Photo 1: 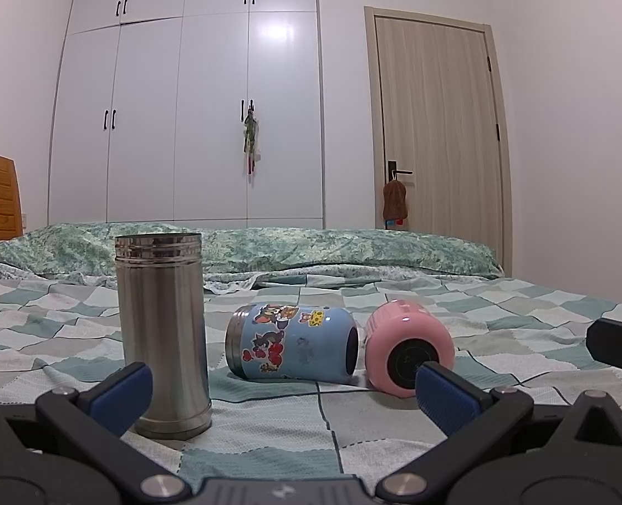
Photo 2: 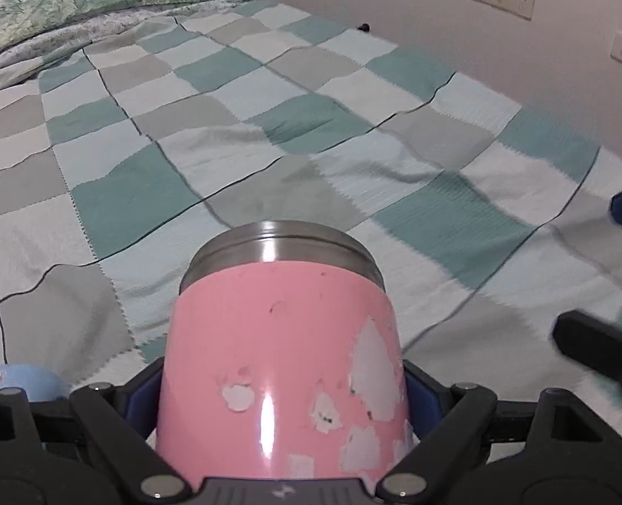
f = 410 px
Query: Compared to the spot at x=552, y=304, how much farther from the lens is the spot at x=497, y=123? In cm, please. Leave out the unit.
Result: 16
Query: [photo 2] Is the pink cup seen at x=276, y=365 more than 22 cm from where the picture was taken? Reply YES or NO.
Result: NO
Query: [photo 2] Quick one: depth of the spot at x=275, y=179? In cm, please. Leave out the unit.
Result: 36
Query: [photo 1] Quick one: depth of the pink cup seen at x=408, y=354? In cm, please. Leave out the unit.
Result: 35
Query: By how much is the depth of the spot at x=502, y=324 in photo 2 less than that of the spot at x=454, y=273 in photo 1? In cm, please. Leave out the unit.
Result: 95
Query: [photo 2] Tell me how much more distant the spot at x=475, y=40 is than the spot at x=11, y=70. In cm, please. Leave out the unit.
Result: 79
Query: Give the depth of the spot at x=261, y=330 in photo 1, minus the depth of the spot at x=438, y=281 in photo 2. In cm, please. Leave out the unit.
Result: 11
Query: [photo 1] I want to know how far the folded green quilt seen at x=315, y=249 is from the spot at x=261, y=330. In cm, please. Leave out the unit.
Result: 82
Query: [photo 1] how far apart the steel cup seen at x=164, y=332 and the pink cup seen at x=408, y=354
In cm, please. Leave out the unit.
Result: 20
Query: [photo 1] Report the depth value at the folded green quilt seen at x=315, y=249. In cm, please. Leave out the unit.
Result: 121
